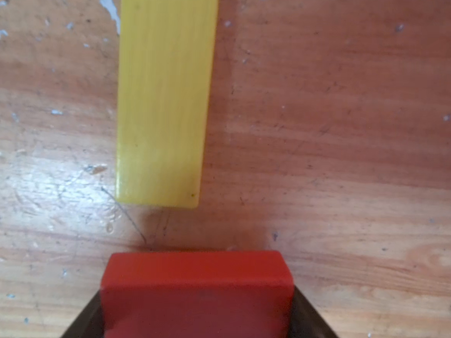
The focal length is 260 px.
From the fingertips, the distance to the red block near column 196, row 283 comes to 22 mm.
From the fingertips, the distance to the yellow block near column 167, row 67 comes to 77 mm.
